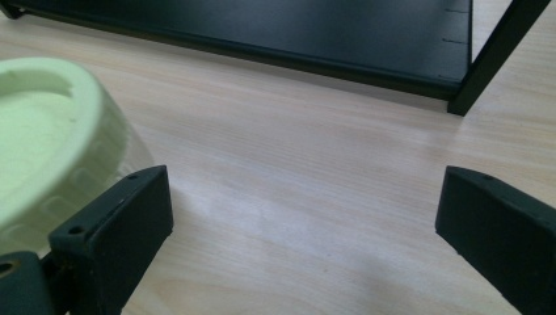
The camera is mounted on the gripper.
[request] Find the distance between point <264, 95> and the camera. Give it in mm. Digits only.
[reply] 194
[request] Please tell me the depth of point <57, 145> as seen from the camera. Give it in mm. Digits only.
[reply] 93
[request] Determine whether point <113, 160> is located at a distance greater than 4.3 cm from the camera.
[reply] Yes.
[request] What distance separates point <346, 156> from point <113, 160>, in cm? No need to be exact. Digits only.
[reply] 12
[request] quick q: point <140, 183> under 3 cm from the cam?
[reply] No.
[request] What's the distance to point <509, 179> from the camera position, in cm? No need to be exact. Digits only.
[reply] 15
